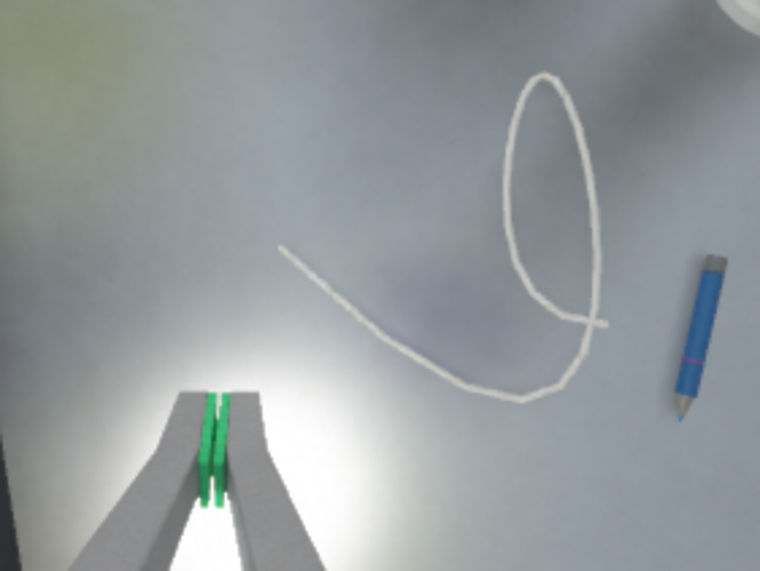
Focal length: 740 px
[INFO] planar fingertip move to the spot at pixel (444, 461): 0.111 m right / 0.168 m down
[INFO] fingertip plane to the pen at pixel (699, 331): 0.206 m
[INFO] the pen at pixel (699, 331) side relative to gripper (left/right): right
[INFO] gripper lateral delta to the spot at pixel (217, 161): 0.020 m left
